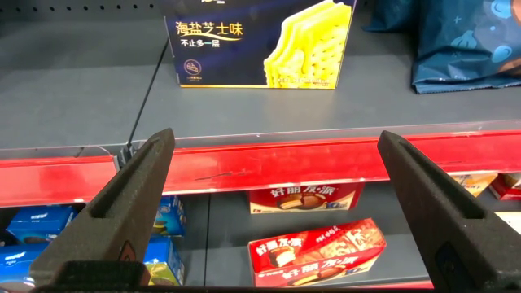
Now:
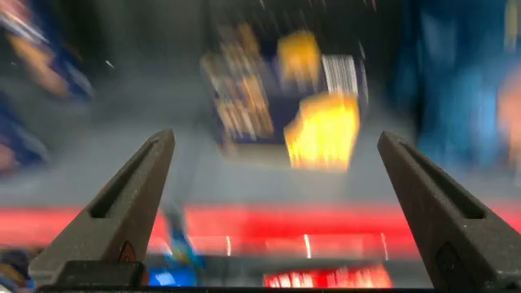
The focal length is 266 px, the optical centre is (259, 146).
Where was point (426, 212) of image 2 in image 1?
on the gripper
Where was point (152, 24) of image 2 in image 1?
out of view
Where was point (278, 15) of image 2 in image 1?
out of view
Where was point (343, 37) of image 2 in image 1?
out of view
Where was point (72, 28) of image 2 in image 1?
out of view
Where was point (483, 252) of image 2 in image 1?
on the gripper
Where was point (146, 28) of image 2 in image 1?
out of view
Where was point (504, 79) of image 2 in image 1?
out of view
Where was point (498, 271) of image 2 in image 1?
on the gripper
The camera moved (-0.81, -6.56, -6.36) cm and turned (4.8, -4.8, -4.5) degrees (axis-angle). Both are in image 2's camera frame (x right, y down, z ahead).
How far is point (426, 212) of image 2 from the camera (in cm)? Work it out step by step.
Match in image 1: it moves with the camera, so can't triangulate
Depth ≈ 8.9 cm
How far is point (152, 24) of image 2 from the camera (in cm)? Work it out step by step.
Match in image 1: out of view, so can't triangulate
Depth ≈ 44.9 cm
